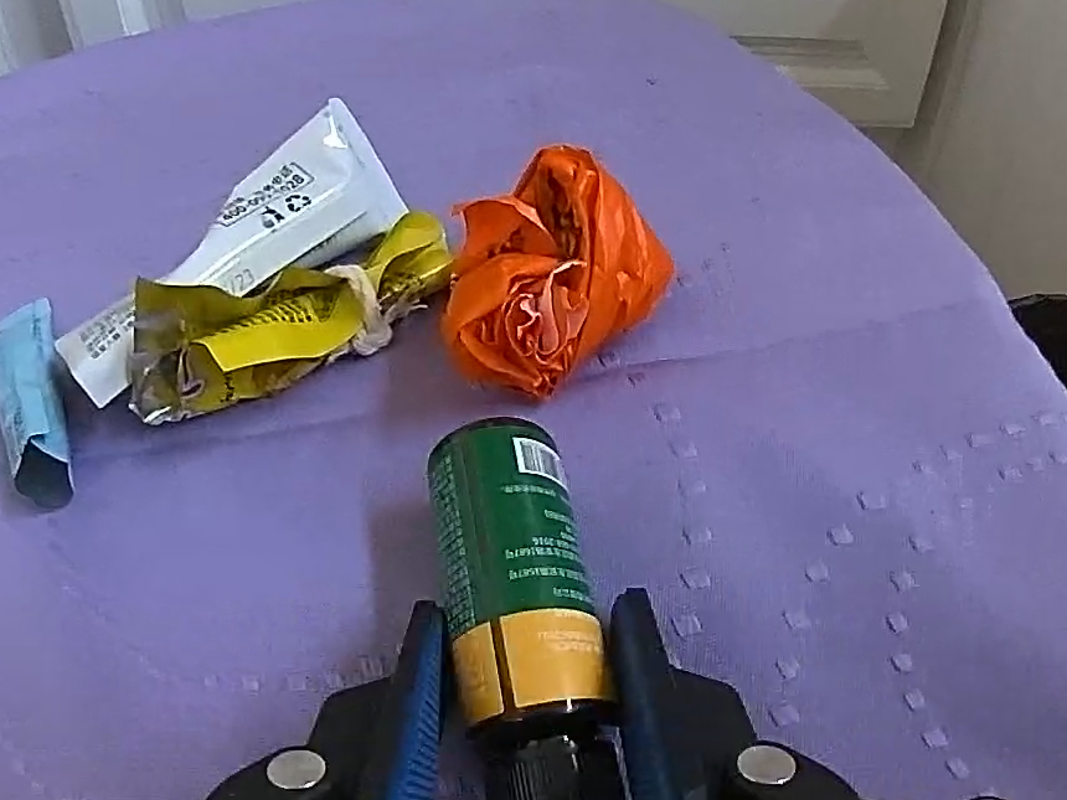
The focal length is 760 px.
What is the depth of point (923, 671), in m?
0.12
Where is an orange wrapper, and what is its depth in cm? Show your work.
Position in the image: (562, 264)
Edge pixels: (479, 200), (598, 349)
Span in the image = sqrt((598 - 479)^2 + (349 - 200)^2) = 191 px
Actual span ≈ 4.0 cm
Depth = focal length * actual span / span in the image = 760 * 4.0 / 191 = 15.9 cm
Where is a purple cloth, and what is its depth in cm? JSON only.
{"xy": [968, 640], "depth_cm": 11.9}
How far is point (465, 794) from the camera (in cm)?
10.8
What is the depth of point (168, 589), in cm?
13.1
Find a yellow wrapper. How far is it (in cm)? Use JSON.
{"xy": [210, 349], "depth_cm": 13.2}
